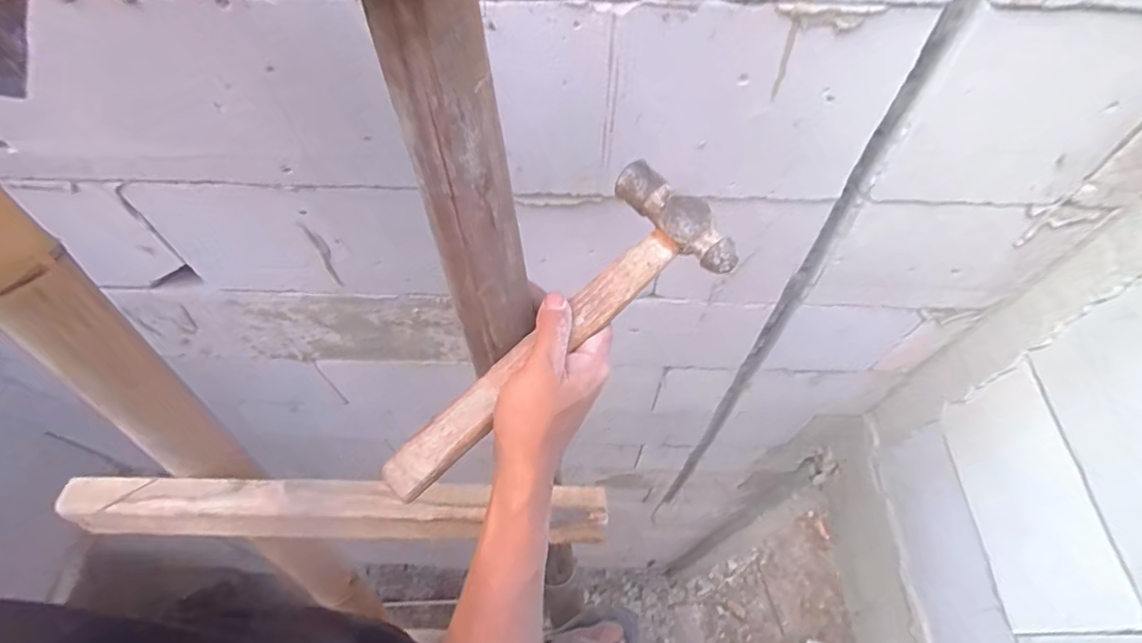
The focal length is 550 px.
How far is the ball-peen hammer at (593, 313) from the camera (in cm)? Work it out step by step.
Edges: (380, 476), (720, 230)
Actual span across the line of sight ≈ 30.2 cm
Apparent span = √((720 − 380)² + (476 − 230)²) = 420 px
Distance from the camera = focal length × actual span / apparent span = 550 × 30.2 / 420 = 39.5 cm
